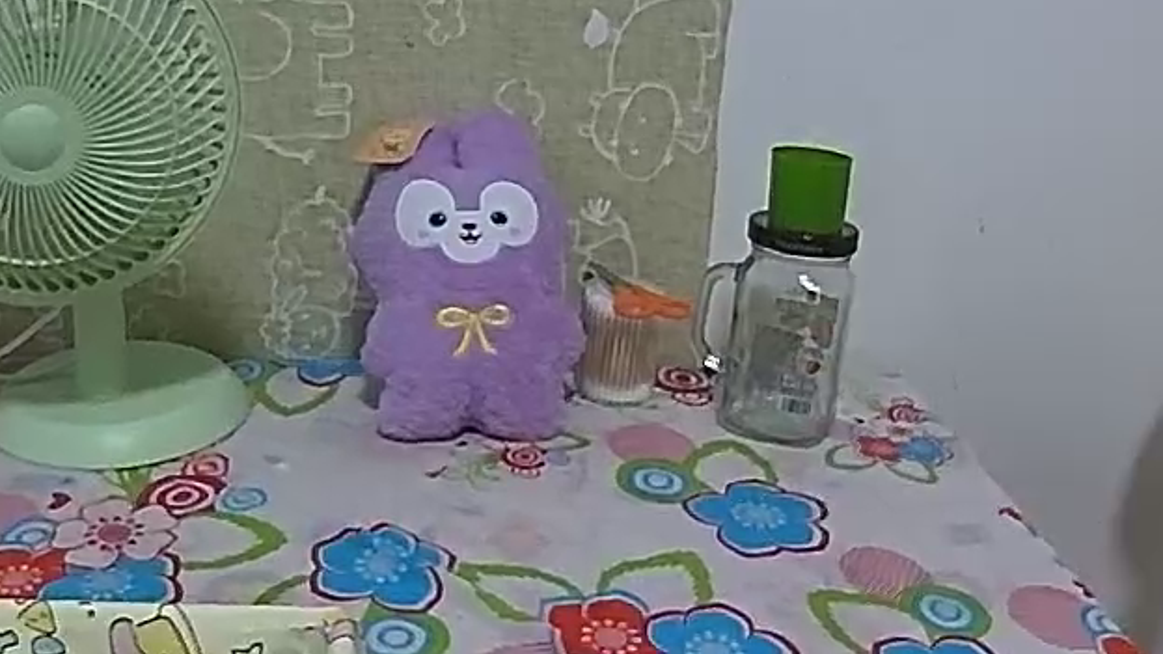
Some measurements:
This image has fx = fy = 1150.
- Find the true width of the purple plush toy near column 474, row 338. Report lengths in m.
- 0.123 metres
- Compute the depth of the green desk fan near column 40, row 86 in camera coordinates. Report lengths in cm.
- 54.2 centimetres
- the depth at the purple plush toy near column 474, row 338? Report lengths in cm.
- 70.1 centimetres
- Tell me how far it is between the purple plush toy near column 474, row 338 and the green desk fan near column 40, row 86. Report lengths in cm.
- 30.0 centimetres
